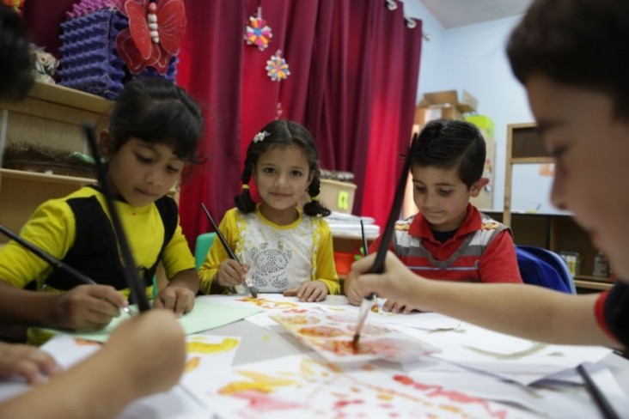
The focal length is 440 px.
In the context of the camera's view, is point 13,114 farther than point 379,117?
No

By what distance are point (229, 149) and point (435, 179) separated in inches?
48.8

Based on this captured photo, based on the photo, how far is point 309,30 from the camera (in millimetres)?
2453

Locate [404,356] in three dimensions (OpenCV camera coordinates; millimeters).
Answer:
(111, 182, 550)

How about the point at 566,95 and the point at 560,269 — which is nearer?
the point at 566,95

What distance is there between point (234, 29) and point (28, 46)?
170 cm

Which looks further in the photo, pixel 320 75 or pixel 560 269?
pixel 320 75

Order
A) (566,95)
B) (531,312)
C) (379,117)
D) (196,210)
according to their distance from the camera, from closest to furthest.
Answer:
(566,95)
(531,312)
(196,210)
(379,117)

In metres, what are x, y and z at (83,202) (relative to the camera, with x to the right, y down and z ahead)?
(-0.43, -0.01, 0.82)

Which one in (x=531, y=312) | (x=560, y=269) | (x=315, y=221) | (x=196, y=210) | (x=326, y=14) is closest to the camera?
(x=531, y=312)

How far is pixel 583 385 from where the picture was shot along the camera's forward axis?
50 centimetres

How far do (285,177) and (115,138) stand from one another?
21.3 inches

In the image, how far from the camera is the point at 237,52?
208cm

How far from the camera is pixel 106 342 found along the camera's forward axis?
0.35 m

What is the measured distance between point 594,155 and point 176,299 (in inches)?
24.8

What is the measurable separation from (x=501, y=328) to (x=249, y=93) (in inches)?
76.2

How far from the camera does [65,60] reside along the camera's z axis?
160cm

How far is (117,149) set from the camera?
2.89 feet

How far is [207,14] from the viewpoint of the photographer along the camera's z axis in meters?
2.00

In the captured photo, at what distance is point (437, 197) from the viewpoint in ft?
3.74

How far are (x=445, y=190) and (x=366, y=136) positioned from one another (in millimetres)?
1777

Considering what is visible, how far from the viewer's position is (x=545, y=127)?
44cm

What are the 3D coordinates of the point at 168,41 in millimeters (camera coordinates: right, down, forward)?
(-550, -635, 1681)
